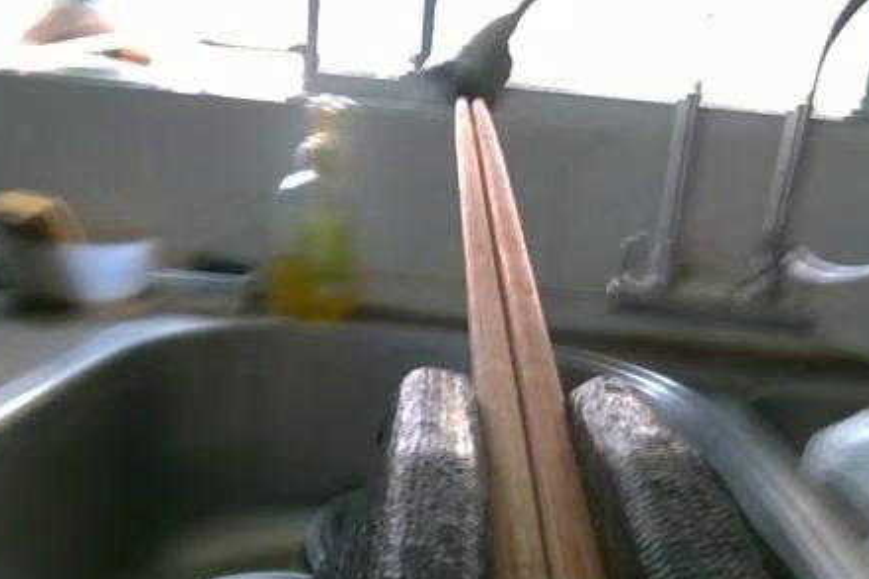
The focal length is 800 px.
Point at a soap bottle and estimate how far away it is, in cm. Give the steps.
Position in the image: (313, 285)
Endpoints: (312, 97), (312, 319)
Size in pixels = 319 - 97 = 222 px
Physical size ≈ 20.8 cm
Distance = focal length × physical size / size in pixels = 800 × 20.8 / 222 = 75.0 cm
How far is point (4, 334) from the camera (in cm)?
59.4
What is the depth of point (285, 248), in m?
0.713
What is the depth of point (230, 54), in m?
0.867
